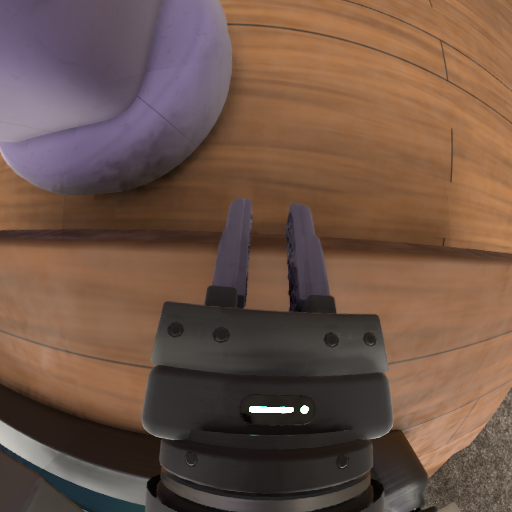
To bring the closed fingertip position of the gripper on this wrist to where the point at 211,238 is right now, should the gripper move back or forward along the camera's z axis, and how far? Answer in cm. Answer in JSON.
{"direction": "forward", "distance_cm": 5.3}

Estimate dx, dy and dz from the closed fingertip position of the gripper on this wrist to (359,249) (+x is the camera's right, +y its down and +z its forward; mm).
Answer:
(71, 17, 48)

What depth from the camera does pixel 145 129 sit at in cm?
23.7

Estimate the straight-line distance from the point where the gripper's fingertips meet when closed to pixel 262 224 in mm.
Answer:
336

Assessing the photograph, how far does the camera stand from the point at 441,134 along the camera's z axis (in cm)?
42.7

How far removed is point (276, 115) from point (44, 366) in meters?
0.521

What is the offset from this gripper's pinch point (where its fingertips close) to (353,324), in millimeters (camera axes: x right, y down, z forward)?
(23, 43, -58)

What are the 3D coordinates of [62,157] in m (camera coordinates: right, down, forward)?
(-0.239, -0.121, 0.224)

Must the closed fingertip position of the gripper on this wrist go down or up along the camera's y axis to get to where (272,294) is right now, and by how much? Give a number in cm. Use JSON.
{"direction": "down", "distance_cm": 5.0}

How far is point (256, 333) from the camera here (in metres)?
0.067

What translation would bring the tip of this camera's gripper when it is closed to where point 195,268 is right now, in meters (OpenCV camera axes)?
(-0.048, 0.031, 0.037)

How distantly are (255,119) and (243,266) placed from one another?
0.406 metres

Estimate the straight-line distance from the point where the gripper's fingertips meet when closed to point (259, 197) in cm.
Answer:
33.1

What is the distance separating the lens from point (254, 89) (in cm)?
39.3

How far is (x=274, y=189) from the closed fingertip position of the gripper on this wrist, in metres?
0.335

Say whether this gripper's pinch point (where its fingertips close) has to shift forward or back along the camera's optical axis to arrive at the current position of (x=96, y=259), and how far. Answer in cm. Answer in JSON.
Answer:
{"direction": "forward", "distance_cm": 3.1}

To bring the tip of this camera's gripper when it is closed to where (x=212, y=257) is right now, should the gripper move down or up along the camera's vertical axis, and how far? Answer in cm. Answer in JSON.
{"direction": "down", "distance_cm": 2.3}

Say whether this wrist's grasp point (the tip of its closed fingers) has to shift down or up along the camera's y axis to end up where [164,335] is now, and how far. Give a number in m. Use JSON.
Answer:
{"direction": "down", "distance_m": 0.044}

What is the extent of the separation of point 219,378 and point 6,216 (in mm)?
747

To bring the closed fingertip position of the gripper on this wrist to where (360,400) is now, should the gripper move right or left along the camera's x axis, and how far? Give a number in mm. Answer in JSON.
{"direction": "right", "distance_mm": 21}
